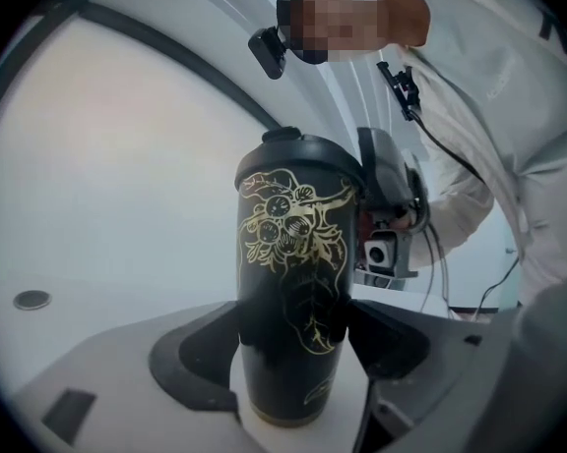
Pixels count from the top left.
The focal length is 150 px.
[request] Is the gap between the camera and the spot at pixel column 386, row 313 smaller than 3.4 cm?
[reply] No
[request] How far back from the lens is the travel cup at column 296, row 299? Use cm. No need to be exact.
[reply] 8 cm
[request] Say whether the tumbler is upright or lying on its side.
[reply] Upright
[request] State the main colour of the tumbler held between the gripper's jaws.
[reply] The tumbler is mainly black.
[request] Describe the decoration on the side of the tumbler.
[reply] Gold line drawings of leaves and round fruit
